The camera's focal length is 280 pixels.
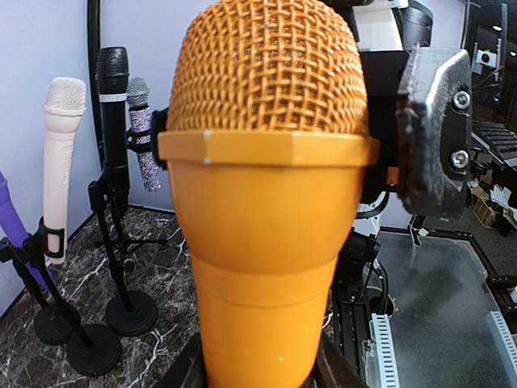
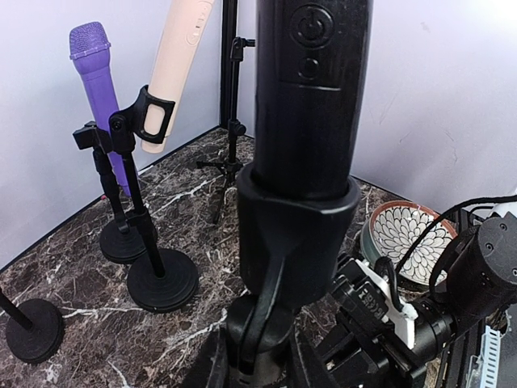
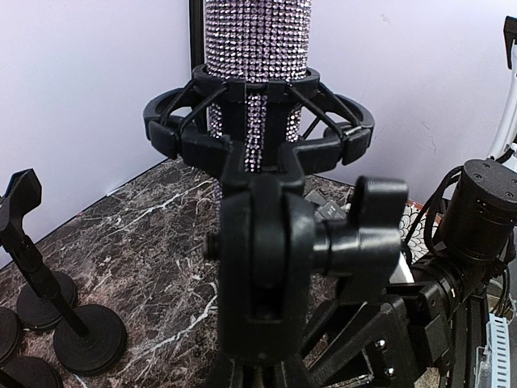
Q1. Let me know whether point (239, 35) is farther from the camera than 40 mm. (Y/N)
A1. Y

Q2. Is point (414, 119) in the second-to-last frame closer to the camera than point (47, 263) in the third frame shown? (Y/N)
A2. N

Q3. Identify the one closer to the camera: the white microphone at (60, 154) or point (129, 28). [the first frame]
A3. the white microphone at (60, 154)

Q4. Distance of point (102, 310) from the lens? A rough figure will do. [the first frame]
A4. 493 mm

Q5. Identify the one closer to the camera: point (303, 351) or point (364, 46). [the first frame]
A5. point (303, 351)

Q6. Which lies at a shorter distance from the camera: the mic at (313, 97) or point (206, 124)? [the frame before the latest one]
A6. the mic at (313, 97)

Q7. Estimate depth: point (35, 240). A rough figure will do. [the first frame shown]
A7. 278 mm

